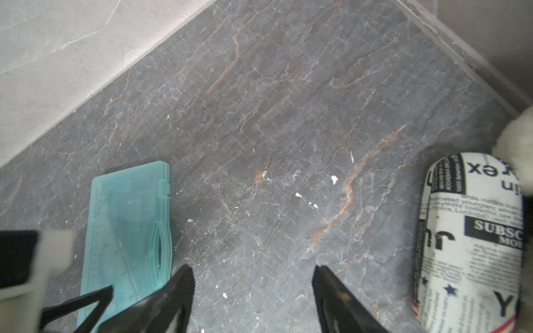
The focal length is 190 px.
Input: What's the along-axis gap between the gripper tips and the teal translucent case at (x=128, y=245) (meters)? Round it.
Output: 0.15 m
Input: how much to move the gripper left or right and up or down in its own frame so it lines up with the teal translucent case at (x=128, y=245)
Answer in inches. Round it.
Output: 8 in to the left and 6 in down
